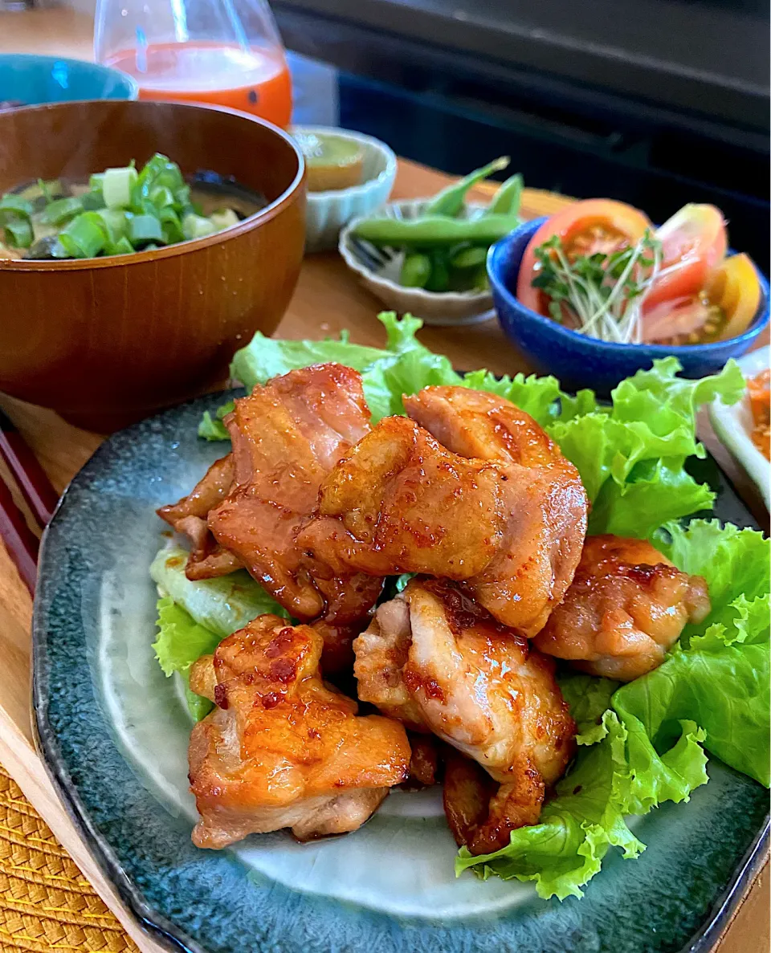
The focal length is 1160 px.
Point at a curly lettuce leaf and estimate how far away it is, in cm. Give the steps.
Pixel: (659, 719)
Endpoints: (540, 893), (768, 542)
Size in the image = √((768 - 540)² + (893 - 542)²) = 419 px
Real size ≈ 11.3 cm
Depth = focal length × real size / size in the image = 1160 × 11.3 / 419 = 31.3 cm
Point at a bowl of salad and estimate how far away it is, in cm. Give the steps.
Pixel: (626, 293)
Endpoints: (491, 287), (767, 299)
Size in the image = √((767 - 491)² + (299 - 287)²) = 276 px
Real size ≈ 11.2 cm
Depth = focal length × real size / size in the image = 1160 × 11.2 / 276 = 47.1 cm
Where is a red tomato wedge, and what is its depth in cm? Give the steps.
Pixel: (581, 238)
Endpoints: (516, 281), (631, 205)
Size in the image = √((631 - 516)² + (281 - 205)²) = 138 px
Real size ≈ 5.8 cm
Depth = focal length × real size / size in the image = 1160 × 5.8 / 138 = 48.8 cm
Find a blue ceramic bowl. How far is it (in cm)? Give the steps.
Pixel: (586, 350)
Endpoints: (496, 306), (742, 353)
Size in the image = √((742 - 496)² + (353 - 306)²) = 250 px
Real size ≈ 9.5 cm
Depth = focal length × real size / size in the image = 1160 × 9.5 / 250 = 44.1 cm
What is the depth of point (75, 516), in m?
0.360
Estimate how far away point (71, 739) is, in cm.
30.7
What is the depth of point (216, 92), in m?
0.530
